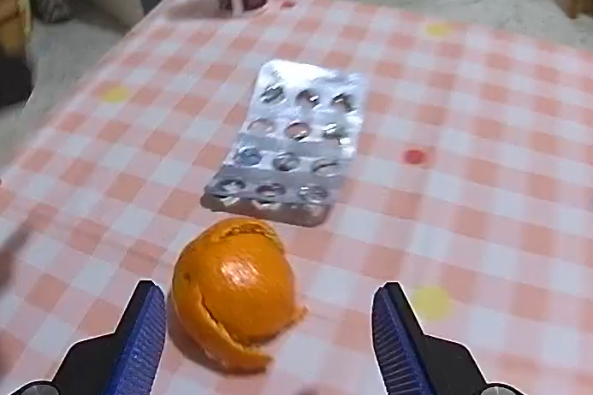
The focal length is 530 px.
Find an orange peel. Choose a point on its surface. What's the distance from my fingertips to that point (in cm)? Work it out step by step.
Where the fingertips would meet: at (272, 312), depth ≈ 12.9 cm
Orange peel: at (238, 303), depth ≈ 15.9 cm
Forward = object depth - fingertip depth = 15.9 - 12.9 = 3.0 cm
Right of the fingertips ≈ -1.0 cm
Down from the fingertips ≈ 0.6 cm
Straight-line distance = √(forward² + right² + down²) = √(3.0² + (-1.0)² + 0.6²) = 3.2 cm
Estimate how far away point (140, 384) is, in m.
0.10
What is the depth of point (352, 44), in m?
0.29
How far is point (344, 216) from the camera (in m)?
0.21
